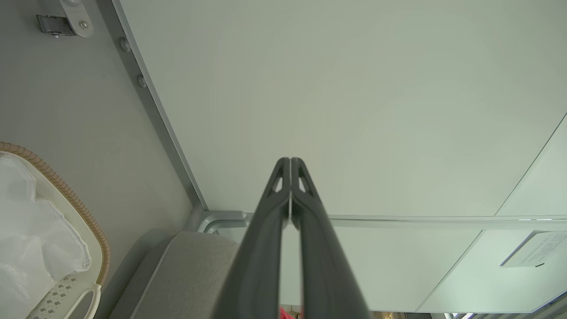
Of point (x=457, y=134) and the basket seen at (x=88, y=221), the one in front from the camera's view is the basket seen at (x=88, y=221).
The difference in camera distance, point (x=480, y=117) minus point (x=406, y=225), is -0.30 m.
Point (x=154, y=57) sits 0.54 m from the camera.
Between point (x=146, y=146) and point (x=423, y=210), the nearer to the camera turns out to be point (x=146, y=146).
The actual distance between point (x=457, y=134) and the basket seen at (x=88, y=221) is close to 0.85 m.
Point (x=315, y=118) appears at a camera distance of 0.60 m.
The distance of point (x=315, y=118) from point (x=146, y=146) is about 0.52 m.
